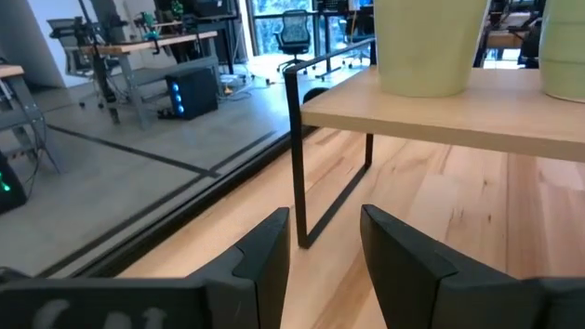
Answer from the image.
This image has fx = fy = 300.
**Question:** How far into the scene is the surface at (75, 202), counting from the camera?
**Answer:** It's 2.027 meters away.

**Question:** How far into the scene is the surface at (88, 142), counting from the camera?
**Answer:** It's 2.992 meters away.

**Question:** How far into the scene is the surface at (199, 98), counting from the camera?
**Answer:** It's 3.313 meters away.

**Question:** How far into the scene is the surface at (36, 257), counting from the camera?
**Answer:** It's 1.569 meters away.

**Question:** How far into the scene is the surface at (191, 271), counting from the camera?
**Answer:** It's 0.300 meters away.

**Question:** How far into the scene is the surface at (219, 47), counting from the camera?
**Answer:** It's 3.842 meters away.

